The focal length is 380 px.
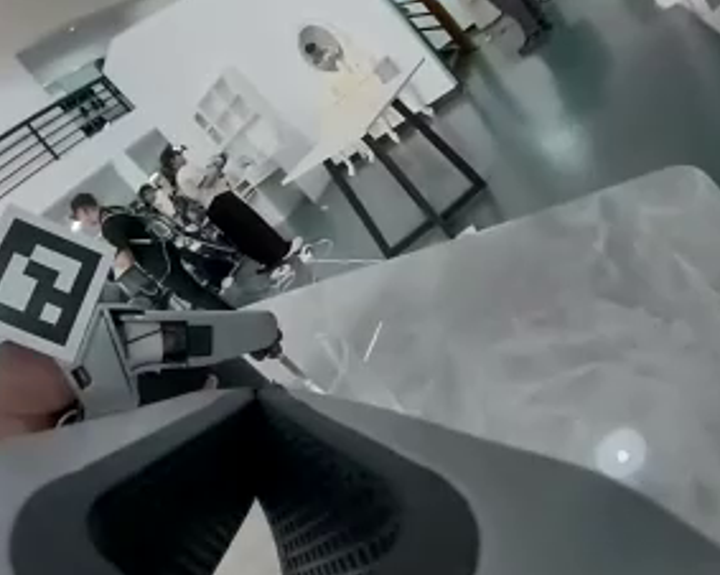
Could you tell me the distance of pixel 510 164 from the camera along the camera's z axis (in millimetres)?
1976

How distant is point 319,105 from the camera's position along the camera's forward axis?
378.3 centimetres

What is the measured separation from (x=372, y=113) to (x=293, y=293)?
1.086 meters

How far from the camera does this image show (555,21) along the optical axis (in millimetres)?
2816

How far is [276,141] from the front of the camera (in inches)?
168.18

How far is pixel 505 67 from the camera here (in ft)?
9.804

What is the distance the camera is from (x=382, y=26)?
3036 mm

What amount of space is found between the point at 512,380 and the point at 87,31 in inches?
311.46

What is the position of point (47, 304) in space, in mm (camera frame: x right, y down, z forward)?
(-146, 15, 147)

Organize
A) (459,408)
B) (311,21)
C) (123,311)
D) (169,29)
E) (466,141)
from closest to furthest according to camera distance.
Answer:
1. (123,311)
2. (459,408)
3. (466,141)
4. (311,21)
5. (169,29)

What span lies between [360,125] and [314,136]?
2797mm

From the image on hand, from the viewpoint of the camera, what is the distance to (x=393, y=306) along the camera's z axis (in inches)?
18.36

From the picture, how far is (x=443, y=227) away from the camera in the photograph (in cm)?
181.4

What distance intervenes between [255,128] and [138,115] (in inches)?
89.30

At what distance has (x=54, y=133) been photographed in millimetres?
3894

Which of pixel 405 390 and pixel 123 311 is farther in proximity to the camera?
pixel 405 390

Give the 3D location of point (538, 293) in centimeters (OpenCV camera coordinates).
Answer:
(15.0, 0.9, 32.9)

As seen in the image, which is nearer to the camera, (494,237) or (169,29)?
(494,237)

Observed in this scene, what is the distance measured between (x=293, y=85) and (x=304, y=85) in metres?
0.127

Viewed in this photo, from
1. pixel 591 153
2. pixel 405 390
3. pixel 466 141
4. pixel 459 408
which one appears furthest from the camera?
pixel 466 141

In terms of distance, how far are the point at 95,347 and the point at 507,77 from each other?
3379 millimetres

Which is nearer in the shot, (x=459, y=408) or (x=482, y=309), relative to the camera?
(x=459, y=408)

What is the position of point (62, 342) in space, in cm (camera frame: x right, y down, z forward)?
(-13.7, 3.3, 15.0)
